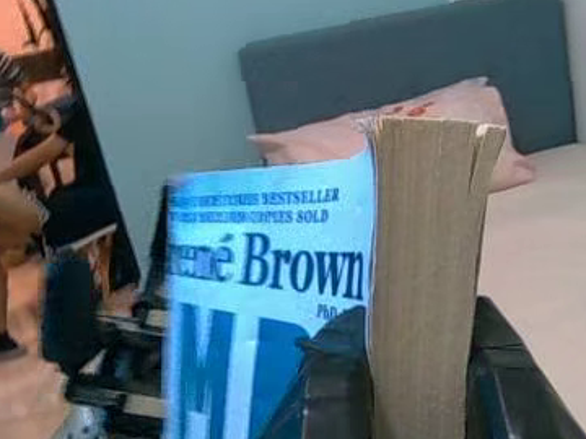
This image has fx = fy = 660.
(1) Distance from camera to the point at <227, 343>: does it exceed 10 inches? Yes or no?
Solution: No.
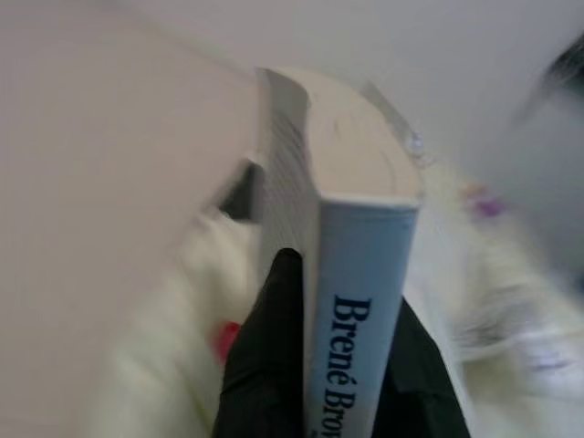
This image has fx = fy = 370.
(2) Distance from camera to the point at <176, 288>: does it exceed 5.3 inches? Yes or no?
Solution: Yes.
